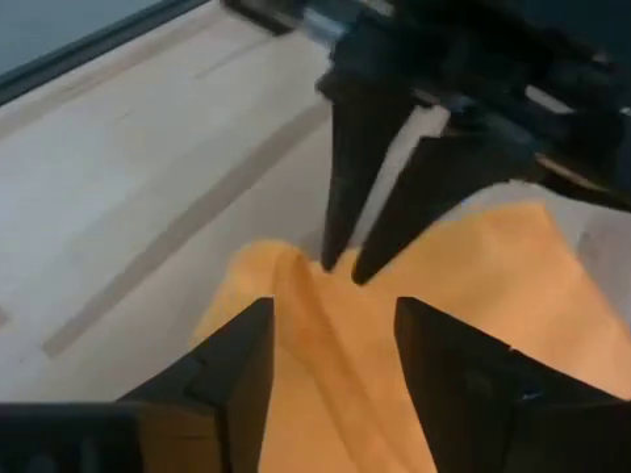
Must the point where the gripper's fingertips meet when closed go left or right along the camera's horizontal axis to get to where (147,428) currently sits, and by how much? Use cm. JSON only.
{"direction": "left", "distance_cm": 1.9}

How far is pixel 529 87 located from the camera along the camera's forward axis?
0.14m

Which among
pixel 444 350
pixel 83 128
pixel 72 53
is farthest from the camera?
pixel 72 53

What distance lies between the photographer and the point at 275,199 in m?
0.25

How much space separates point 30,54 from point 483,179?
0.28 m

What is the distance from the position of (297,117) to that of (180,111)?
0.250ft

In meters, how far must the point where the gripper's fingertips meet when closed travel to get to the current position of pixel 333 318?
0.11

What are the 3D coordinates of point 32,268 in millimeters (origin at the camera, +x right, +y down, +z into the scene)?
(-135, 15, 195)

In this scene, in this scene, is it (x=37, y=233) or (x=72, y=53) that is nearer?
(x=37, y=233)

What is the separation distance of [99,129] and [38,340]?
0.13 meters

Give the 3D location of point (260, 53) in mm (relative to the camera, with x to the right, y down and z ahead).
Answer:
(-41, -136, 315)

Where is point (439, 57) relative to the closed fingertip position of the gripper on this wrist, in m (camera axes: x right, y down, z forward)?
(0.035, -0.076, 0.029)

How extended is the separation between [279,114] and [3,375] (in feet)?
0.69

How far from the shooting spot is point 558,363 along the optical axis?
0.23 meters

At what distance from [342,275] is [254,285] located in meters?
0.05

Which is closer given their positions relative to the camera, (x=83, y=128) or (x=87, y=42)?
(x=83, y=128)

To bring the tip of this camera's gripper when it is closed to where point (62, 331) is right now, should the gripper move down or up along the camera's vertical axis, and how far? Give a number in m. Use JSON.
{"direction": "down", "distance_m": 0.024}

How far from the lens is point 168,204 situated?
23.0 centimetres

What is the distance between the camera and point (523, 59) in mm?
135

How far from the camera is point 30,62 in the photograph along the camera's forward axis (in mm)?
261

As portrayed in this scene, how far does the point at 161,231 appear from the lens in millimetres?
220

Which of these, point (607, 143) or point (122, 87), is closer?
point (607, 143)

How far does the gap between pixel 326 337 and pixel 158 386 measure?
0.500 ft

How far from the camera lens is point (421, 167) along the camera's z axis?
15.2cm

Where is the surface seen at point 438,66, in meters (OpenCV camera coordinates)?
(0.039, -0.055, 0.139)

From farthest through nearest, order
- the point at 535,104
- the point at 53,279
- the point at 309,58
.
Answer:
the point at 309,58, the point at 53,279, the point at 535,104

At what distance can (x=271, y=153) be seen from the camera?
0.27 meters
